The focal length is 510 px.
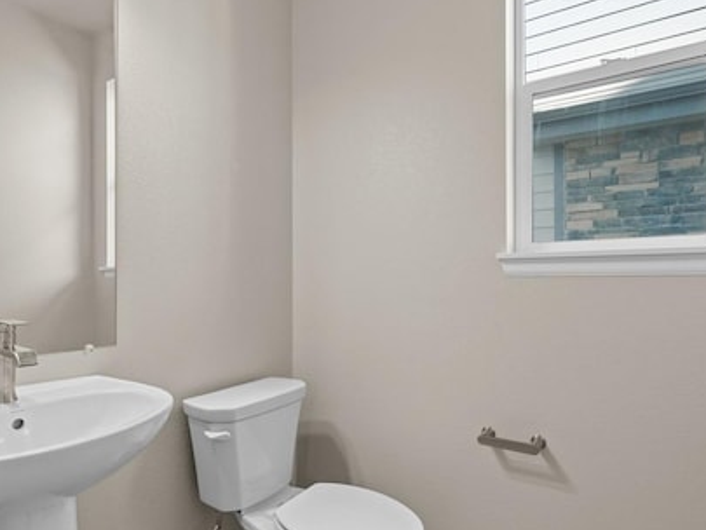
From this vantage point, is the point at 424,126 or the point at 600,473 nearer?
the point at 600,473

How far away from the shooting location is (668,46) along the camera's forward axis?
5.11ft

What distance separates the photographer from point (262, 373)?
202 cm

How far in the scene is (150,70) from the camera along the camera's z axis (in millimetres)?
1604

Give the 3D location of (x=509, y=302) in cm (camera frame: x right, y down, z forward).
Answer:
(51, 13, 171)

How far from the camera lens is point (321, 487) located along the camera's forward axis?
1.74 meters

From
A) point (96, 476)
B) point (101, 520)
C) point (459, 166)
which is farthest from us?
point (459, 166)

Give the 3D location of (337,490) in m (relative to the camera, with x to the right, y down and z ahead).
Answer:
(-0.06, 0.77, 1.72)

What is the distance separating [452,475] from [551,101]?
132 cm

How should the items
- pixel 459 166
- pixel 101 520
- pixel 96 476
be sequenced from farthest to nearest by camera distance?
1. pixel 459 166
2. pixel 101 520
3. pixel 96 476

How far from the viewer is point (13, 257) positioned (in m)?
1.28

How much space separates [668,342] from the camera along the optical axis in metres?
1.47

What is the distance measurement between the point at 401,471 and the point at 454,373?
442 millimetres

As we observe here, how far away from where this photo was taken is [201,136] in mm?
1779

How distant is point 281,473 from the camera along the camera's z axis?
5.77 ft

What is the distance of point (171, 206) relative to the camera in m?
1.67

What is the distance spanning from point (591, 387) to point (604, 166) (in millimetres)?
686

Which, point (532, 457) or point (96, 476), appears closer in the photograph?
point (96, 476)

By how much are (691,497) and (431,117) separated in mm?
1403

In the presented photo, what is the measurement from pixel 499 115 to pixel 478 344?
2.52 ft

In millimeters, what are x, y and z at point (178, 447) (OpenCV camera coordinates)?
(-585, 612, 1665)

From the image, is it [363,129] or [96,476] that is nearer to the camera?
[96,476]

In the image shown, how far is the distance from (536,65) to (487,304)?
817mm
